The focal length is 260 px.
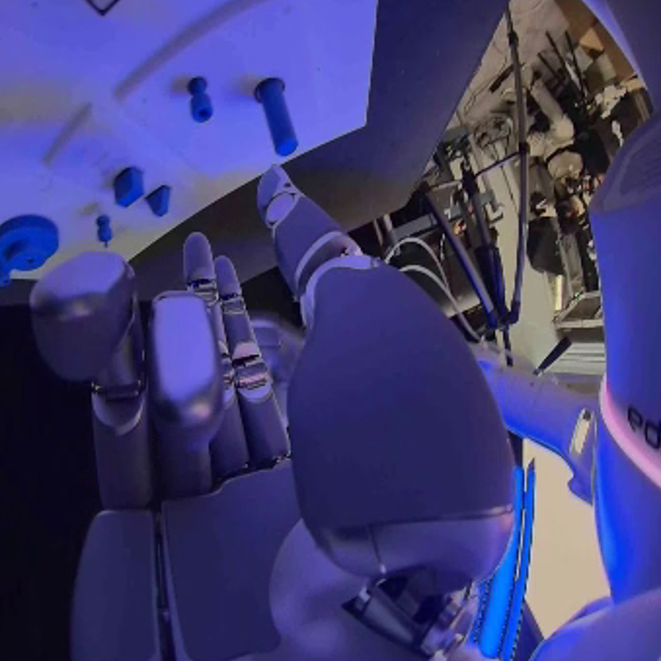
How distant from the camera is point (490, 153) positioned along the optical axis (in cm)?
212.1

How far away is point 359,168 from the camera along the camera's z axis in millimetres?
349

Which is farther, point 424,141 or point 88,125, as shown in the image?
point 424,141

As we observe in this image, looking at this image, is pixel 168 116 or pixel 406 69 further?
pixel 406 69

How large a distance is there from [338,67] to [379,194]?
337 millimetres

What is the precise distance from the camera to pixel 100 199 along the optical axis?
14.9cm

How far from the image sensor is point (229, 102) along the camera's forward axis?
0.464 feet

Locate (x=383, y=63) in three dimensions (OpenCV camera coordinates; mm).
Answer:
(50, -177, 173)

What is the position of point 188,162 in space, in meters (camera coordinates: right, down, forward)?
(-0.115, -0.111, 0.177)

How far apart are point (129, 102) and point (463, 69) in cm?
29.9

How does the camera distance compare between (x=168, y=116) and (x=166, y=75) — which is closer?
(x=166, y=75)

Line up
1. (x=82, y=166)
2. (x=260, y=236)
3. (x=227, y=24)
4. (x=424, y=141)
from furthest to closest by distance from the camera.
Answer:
(x=260, y=236) > (x=424, y=141) > (x=82, y=166) > (x=227, y=24)

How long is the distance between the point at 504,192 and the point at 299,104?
2.883 meters

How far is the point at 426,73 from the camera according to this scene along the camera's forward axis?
0.199 metres

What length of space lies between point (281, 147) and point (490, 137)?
2750 mm

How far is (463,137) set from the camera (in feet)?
3.859

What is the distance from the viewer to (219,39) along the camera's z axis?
0.097 m

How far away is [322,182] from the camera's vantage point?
34.0 cm

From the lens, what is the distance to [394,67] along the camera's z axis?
0.595 feet

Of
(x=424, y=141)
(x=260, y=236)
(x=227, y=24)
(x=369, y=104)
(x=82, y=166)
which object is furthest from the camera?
(x=260, y=236)

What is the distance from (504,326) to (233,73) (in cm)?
71.6

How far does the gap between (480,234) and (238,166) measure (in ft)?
2.152

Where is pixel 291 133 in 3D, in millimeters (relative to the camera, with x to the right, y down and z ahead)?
(-23, -101, 147)
